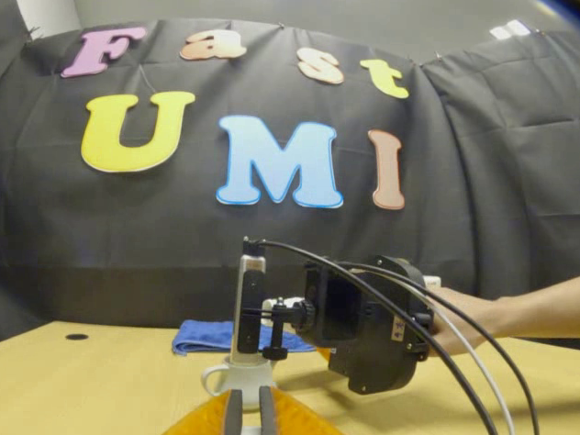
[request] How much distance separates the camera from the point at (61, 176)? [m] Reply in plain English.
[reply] Looking through the camera, the point at (61, 176) is about 0.628 m away.
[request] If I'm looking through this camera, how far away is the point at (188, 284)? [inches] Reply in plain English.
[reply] The point at (188, 284) is at a depth of 27.8 in.
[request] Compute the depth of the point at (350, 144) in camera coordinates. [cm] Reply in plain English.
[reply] The estimated depth of the point at (350, 144) from the camera is 93.4 cm.
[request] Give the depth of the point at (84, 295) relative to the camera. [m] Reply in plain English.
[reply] From the viewpoint of this photo, the point at (84, 295) is 0.625 m away.
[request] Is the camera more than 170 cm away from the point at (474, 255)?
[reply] no
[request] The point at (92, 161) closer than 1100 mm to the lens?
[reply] yes
